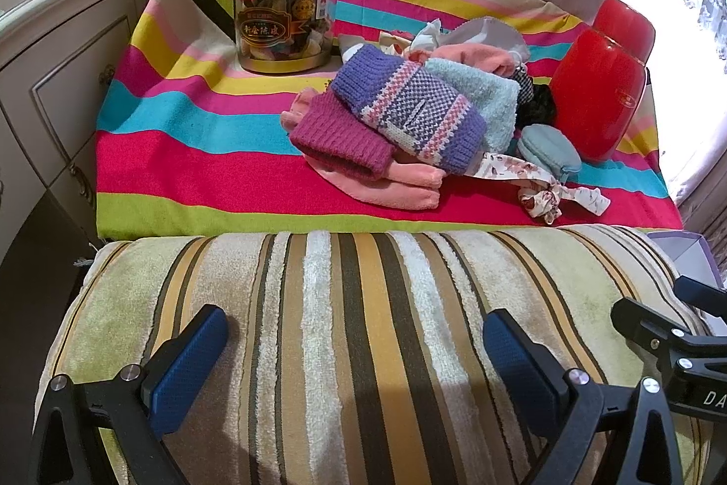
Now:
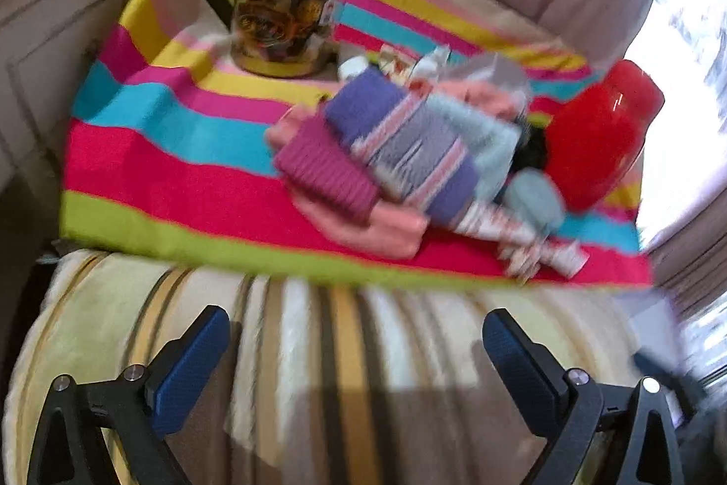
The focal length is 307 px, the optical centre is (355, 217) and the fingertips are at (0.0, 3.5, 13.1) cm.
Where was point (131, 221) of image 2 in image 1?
[161, 209]
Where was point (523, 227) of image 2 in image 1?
[540, 170]
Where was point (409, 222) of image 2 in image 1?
[426, 176]
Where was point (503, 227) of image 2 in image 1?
[519, 170]
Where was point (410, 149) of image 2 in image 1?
[415, 108]
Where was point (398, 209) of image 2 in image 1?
[413, 165]
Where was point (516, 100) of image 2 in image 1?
[511, 55]
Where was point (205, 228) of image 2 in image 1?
[232, 206]
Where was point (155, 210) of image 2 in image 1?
[183, 197]
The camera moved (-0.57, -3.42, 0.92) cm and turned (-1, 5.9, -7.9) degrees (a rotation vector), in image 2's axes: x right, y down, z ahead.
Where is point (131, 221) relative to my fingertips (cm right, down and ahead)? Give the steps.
Same point in image 1: (161, 209)
Lens distortion: too large to triangulate
Estimated depth ~ 17.6 cm
Right of the camera ~ -16.0 cm
Down from the camera ~ 0.3 cm
From the fingertips = (right, down, depth) - fingertips = (-16.0, 0.3, 17.6) - (0.0, 3.5, 13.1) = (-16.0, -3.2, 4.5) cm
Between the fingers? no
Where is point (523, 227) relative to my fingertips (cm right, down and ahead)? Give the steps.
Same point in image 1: (540, 170)
Lens distortion: too large to triangulate
Estimated depth ~ 24.2 cm
Right of the camera ~ 14.9 cm
Down from the camera ~ 0.9 cm
From the fingertips = (right, down, depth) - fingertips = (14.9, 0.9, 24.2) - (0.0, 3.5, 13.1) = (14.9, -2.6, 11.1) cm
Between the fingers? no
